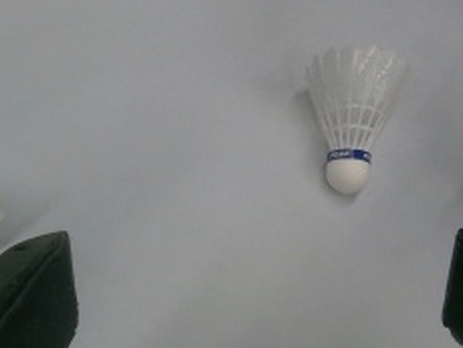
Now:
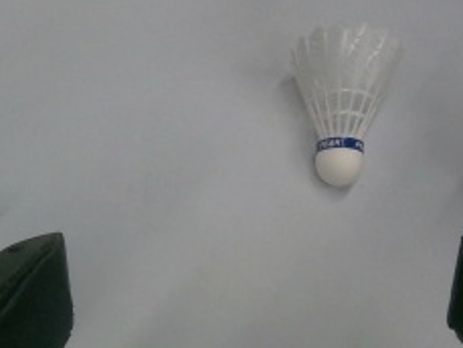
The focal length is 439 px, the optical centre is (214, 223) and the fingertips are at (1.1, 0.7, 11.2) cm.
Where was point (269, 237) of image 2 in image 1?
[282, 240]
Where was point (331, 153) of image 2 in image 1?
[341, 163]
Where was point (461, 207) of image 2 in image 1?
[460, 213]
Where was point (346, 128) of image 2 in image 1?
[355, 141]
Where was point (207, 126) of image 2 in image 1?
[226, 136]
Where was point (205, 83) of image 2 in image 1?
[225, 96]
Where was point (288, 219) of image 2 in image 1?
[299, 223]
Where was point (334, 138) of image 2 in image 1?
[344, 150]
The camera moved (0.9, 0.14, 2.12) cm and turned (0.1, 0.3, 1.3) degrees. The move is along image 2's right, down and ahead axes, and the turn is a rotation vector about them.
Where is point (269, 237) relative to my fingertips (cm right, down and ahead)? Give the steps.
In image 1: (282, 240)
Lens distortion: small
Without the rotation = (282, 240) rotated by (-0.1, -0.3, -1.3) degrees = (280, 239)
Shift in x = 280 - 269 = 11 px
Pixels from centre = 280 - 214 = 66 px
Depth = (focal length * move right - pixels from centre * move ahead) / shift = (439 * 0.9 - 66 * 2.12) / 11 = (395.1 - 139.92) / 11 = 255.18 / 11 = 23.2 cm
Right of the camera = (x - centre x) * depth / focal length = (269 - 214) * 23.2 / 439 = 2.9 cm
Down from the camera = (y - centre y) * depth / focal length = (237 - 223) * 23.2 / 439 = 0.7 cm
From the fingertips = (right, down, depth) - fingertips = (2.9, 0.7, 23.2) - (1.1, 0.7, 11.2) = (1.8, 0.0, 12.0) cm
Between the fingers? no
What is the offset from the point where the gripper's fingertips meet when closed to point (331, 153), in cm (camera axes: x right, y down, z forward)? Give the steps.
In image 1: (341, 163)
Lens distortion: small
Without the rotation = (341, 163) rotated by (-0.1, -0.3, -1.3) degrees = (337, 161)
Shift in y = 161 - 153 = 8 px, too small to triangulate
Estimated depth ~ 23.2 cm
Right of the camera = (x - centre x) * depth / focal length = (331 - 214) * 23.2 / 439 = 6.2 cm
Down from the camera = (y - centre y) * depth / focal length = (153 - 223) * 23.2 / 439 = -3.7 cm
From the fingertips = (right, down, depth) - fingertips = (6.2, -3.7, 23.2) - (1.1, 0.7, 11.2) = (5.1, -4.4, 12.0) cm
Between the fingers? no
